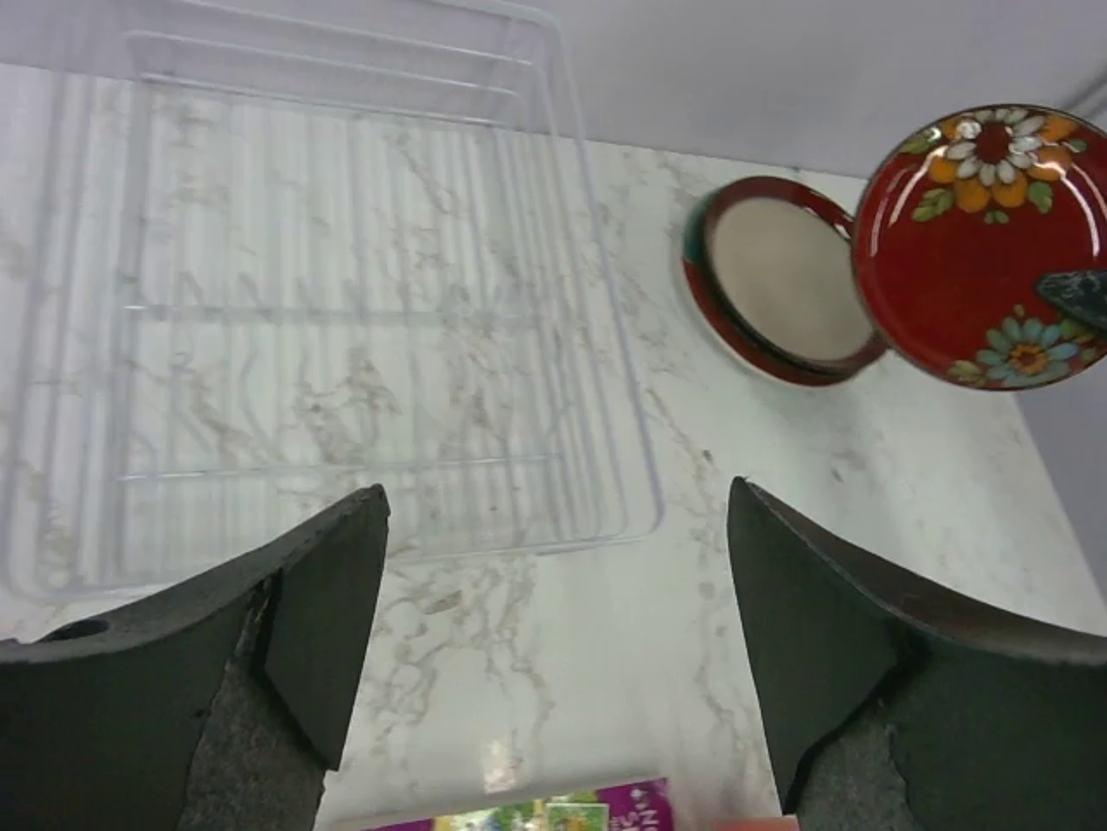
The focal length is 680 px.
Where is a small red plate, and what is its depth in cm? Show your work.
Location: (986, 203)
Edge pixels: (979, 109), (979, 386)
Apparent size = 386 - 109 = 277 px
Physical size ≈ 16.0 cm
Distance from the camera = focal length * physical size / apparent size = 680 * 16.0 / 277 = 39.3 cm
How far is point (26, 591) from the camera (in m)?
0.36
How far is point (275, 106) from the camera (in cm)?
53.0
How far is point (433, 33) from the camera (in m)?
0.50
